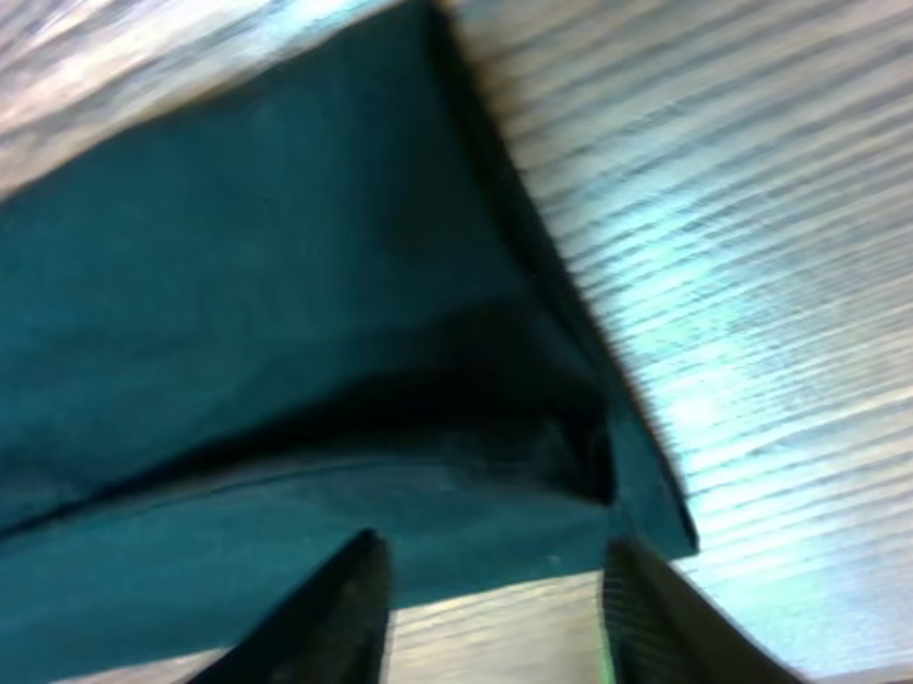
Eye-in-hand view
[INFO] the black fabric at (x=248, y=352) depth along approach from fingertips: 7.1 centimeters
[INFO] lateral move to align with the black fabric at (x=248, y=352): Left: 6.4 centimeters
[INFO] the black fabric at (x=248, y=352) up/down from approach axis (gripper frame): Up: 0.2 centimeters
